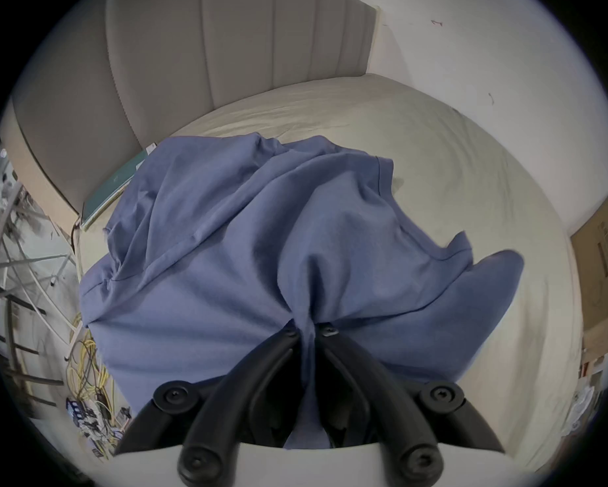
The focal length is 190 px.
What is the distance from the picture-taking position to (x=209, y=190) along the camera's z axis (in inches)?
5.55

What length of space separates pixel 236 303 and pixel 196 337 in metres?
0.04

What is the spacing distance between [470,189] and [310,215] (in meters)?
0.26

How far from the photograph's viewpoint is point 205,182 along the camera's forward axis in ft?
0.47

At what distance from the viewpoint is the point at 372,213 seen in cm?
13.8

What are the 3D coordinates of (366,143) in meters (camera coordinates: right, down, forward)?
(0.084, -0.135, 0.221)

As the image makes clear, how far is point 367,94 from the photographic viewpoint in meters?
0.36

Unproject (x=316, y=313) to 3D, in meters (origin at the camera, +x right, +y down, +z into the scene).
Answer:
(0.007, 0.041, 0.104)

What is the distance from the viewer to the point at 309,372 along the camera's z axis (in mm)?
86

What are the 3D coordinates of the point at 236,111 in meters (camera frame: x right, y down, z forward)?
(-0.121, -0.235, 0.267)

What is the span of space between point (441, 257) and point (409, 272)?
0.156ft

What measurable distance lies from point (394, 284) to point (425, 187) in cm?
14.5

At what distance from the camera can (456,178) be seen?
0.674 ft

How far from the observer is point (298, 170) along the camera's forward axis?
140 mm

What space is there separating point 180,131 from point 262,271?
306 millimetres

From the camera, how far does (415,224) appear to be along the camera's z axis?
15.5 cm

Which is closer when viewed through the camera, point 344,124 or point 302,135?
point 302,135

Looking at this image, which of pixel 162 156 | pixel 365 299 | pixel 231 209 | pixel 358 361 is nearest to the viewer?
pixel 358 361

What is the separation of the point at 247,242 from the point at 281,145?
0.12m

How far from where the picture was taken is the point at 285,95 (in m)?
0.31

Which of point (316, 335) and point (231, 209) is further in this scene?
point (231, 209)

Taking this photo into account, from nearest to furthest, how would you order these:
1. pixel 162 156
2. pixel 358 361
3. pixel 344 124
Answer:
pixel 358 361 → pixel 162 156 → pixel 344 124

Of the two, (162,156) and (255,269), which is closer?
(255,269)
